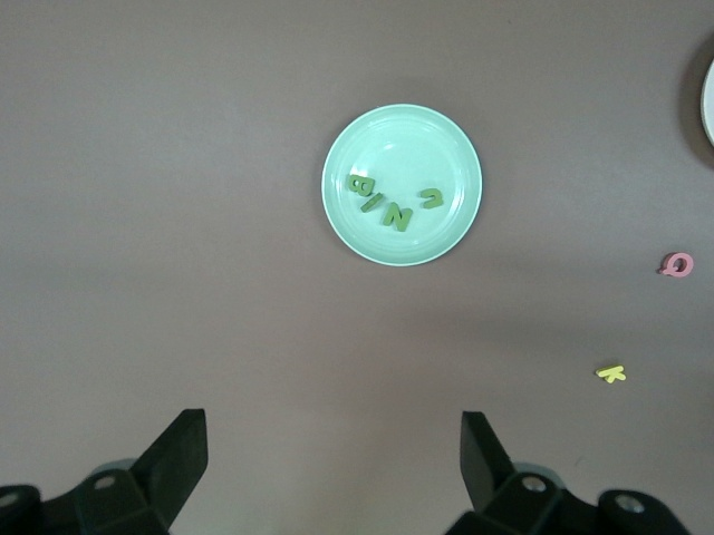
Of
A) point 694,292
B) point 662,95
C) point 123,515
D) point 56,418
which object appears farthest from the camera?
point 56,418

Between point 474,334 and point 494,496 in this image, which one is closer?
point 494,496

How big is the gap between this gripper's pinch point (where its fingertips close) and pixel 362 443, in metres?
0.507

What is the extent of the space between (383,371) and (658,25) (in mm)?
556

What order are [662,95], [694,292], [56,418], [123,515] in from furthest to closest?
[56,418] → [694,292] → [662,95] → [123,515]

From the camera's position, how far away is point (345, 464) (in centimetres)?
64.2

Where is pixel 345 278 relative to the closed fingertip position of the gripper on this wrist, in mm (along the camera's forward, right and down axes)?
(426, -10, -54)

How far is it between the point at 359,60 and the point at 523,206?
0.281 meters

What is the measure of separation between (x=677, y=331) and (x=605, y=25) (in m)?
0.409

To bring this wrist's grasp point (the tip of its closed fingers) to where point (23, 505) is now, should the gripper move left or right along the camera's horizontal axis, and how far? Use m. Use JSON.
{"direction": "left", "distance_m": 0.064}

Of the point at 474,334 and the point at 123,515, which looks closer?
the point at 123,515

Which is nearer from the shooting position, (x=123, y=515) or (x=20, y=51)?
(x=123, y=515)

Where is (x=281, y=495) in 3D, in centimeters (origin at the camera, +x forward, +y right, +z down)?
(65.7, -12.0, 34.1)

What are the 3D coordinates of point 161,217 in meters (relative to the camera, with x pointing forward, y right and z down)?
(0.588, -0.272, -0.074)

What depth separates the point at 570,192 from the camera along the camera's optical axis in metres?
0.556

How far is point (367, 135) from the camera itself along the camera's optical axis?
54.5cm

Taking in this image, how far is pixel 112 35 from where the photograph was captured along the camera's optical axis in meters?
0.549

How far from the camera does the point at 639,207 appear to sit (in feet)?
1.821

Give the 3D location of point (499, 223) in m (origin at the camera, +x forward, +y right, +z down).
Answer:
(0.568, 0.182, -0.064)

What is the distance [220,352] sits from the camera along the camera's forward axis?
0.619m

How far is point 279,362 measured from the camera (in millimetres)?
617

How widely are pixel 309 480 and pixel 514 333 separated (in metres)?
0.374

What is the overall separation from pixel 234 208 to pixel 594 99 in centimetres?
48.1

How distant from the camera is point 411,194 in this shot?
56.0 cm

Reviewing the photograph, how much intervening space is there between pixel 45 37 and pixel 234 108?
0.259 metres

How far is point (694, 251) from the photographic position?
0.562m

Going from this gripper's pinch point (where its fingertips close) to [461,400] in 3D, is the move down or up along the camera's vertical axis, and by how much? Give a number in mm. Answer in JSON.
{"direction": "down", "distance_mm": 121}
